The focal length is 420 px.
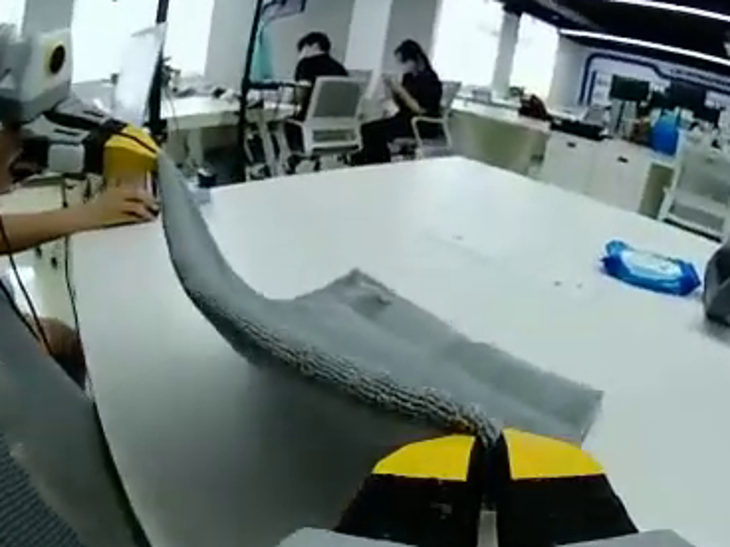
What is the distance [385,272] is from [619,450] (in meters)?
0.380

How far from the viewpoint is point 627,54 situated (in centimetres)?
499.1

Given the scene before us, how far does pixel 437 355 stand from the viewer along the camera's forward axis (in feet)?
1.307

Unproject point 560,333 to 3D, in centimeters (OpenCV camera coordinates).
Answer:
(22.9, 7.5, 45.8)

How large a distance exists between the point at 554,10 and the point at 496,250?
255.08 inches

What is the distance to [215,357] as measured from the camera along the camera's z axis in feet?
1.339

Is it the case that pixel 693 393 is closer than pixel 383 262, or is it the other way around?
pixel 693 393

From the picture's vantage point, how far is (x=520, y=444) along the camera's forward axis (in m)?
0.094

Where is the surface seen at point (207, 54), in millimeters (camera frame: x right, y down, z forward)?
(-1877, -2287, 3944)

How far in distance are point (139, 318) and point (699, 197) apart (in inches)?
110.21

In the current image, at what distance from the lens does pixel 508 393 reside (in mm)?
355

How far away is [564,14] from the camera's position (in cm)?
509.7

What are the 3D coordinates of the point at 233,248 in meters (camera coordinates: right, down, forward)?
(-0.207, -0.035, 0.631)

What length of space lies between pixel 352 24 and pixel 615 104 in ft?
12.094

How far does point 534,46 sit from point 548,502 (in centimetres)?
679.5

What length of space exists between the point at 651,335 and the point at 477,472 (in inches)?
19.09

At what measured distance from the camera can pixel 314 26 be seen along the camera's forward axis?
436.8 cm

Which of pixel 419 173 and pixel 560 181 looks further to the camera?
pixel 560 181

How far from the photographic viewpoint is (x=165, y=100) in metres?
2.688

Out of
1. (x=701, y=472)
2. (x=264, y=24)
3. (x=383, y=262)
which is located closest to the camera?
(x=701, y=472)

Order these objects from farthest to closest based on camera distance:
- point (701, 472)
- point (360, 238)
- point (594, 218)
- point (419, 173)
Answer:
1. point (419, 173)
2. point (594, 218)
3. point (360, 238)
4. point (701, 472)

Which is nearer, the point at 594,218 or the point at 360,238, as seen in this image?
the point at 360,238

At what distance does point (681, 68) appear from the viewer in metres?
4.533
